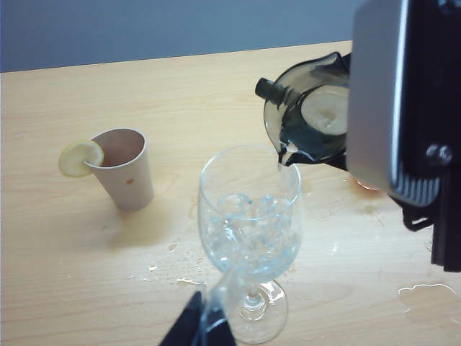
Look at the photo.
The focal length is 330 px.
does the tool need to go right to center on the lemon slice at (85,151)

no

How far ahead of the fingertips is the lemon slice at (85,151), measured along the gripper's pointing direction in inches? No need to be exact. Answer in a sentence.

The remaining forward travel before the fingers are even with the lemon slice at (85,151) is 11 in.

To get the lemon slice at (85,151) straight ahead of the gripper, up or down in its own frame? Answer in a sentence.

In the end effector's frame, pointing straight at the lemon slice at (85,151) requires the gripper to move down.

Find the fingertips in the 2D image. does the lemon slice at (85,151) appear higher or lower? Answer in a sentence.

The lemon slice at (85,151) is higher in the 2D image.

